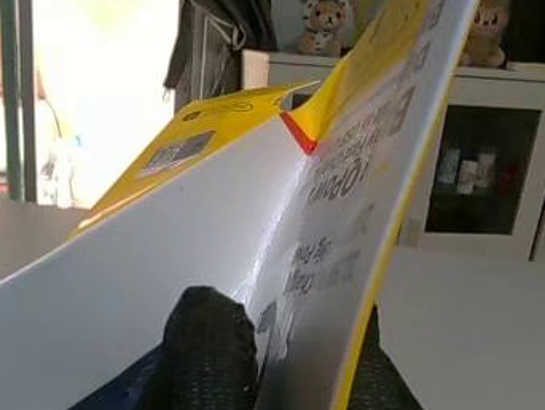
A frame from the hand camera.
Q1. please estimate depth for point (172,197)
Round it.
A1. 13 centimeters.

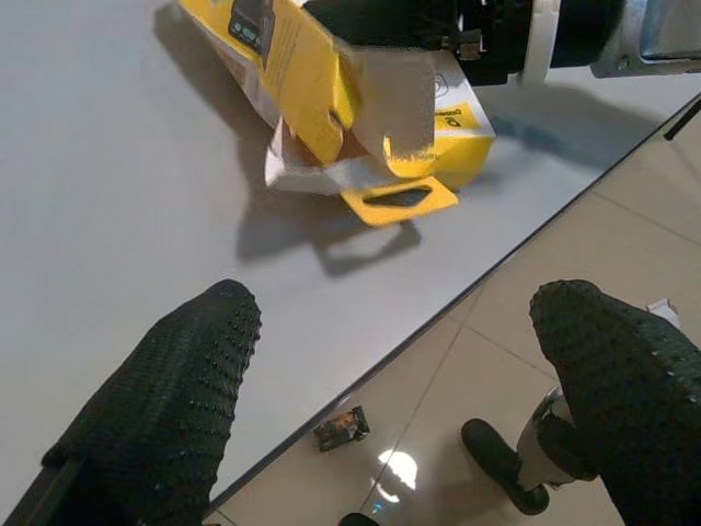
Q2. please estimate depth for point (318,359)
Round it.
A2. 17 centimeters.

